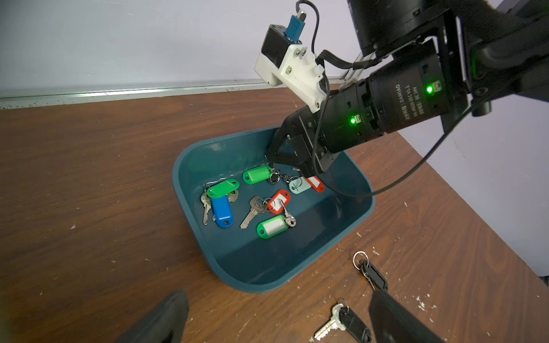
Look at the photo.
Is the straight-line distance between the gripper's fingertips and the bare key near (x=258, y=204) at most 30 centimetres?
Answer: Yep.
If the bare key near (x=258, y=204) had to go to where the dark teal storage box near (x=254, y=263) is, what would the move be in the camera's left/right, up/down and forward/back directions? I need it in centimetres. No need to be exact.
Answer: Left 0 centimetres; down 6 centimetres; back 4 centimetres.
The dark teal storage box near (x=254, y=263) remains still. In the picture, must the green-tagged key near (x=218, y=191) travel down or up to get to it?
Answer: Down.
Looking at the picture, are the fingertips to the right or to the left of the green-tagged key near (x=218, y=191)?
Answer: Right.
